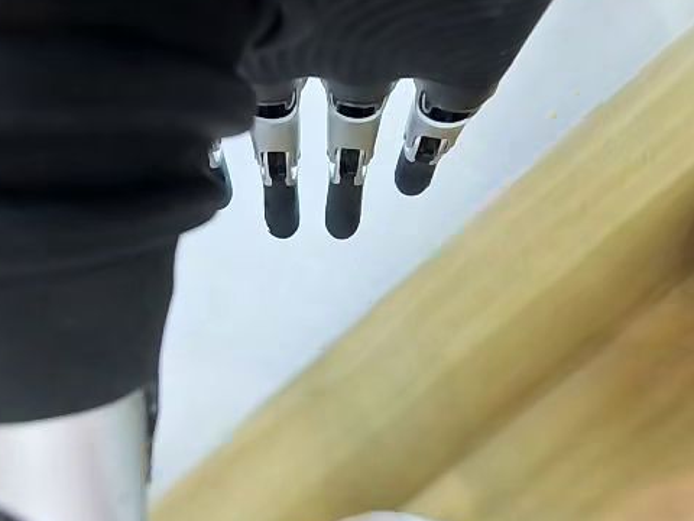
pixel x=529, y=206 z distance from camera = 192 mm
closest to lens, pixel x=464, y=36 or pixel x=548, y=181 = pixel x=464, y=36
pixel x=362, y=333 camera range = 198 mm
pixel x=600, y=256 distance to camera = 187 mm
depth at pixel x=542, y=407 = 175 mm
depth reading for pixel x=648, y=269 = 184 mm
Euclidean distance pixel x=542, y=407 to pixel x=529, y=206 = 81 mm
direct distance pixel x=362, y=333–pixel x=648, y=269 = 117 mm
